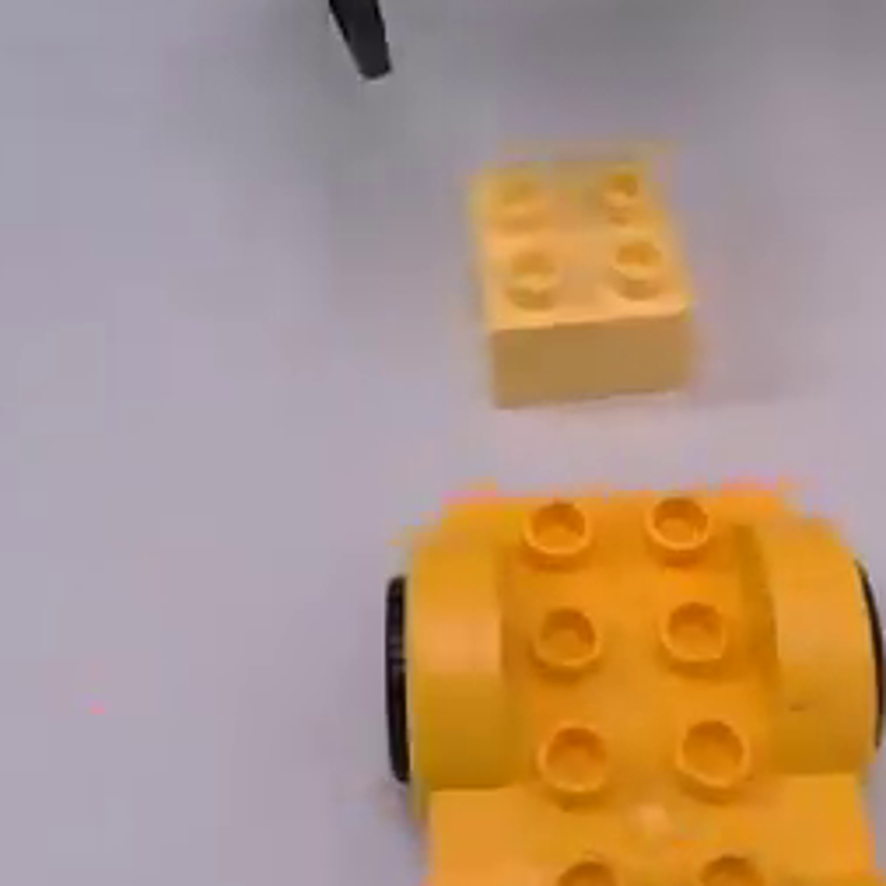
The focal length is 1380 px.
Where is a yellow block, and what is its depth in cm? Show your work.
Pixel: (586, 288)
Endpoints: (572, 163), (597, 396)
Size in the image = √((597 - 572)² + (396 - 163)²) = 234 px
Physical size ≈ 3.9 cm
Depth = focal length × physical size / size in the image = 1380 × 3.9 / 234 = 23.0 cm
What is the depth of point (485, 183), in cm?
22.6
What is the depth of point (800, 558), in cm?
16.8
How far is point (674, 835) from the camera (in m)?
0.16
